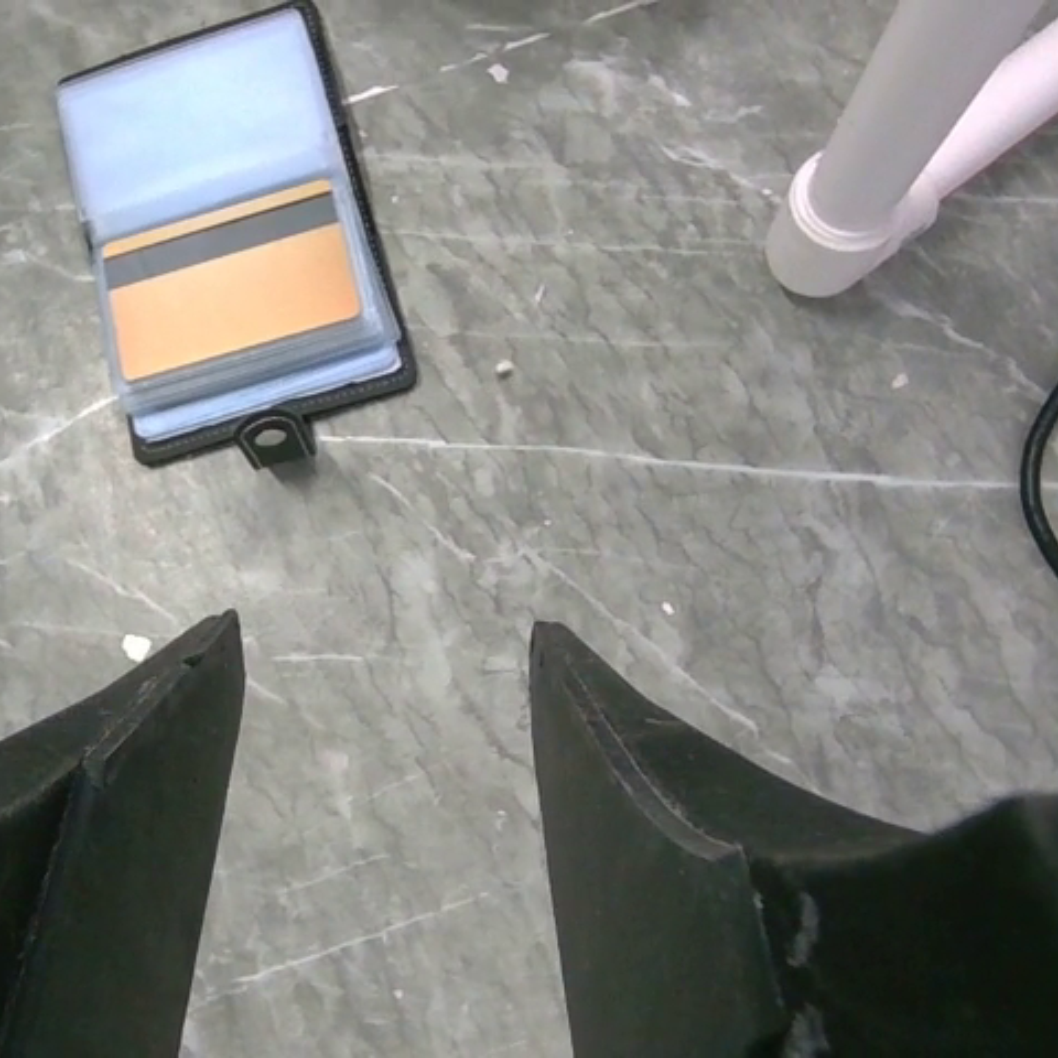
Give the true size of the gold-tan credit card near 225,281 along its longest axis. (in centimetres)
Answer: 8.6 centimetres
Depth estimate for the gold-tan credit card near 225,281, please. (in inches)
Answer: 13.0 inches
